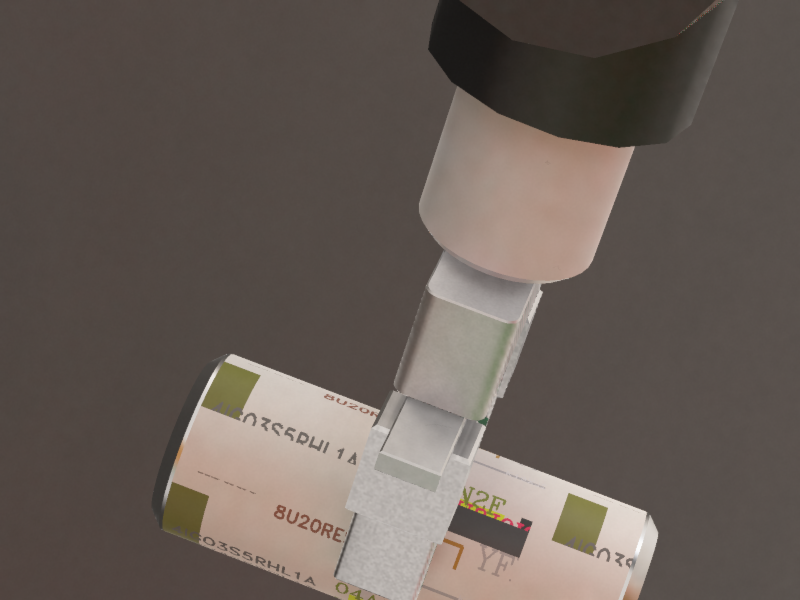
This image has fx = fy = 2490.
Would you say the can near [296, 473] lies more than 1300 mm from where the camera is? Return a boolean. false
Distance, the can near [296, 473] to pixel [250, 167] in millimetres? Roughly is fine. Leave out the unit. 161
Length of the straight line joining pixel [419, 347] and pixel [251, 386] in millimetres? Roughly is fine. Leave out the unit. 77
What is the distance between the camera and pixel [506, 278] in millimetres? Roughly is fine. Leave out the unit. 628
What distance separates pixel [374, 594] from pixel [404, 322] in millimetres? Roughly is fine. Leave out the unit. 238
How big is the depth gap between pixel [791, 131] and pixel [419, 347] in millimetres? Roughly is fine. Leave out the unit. 489
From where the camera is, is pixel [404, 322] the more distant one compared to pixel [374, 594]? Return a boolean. true
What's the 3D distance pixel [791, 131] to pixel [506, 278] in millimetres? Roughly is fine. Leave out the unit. 510
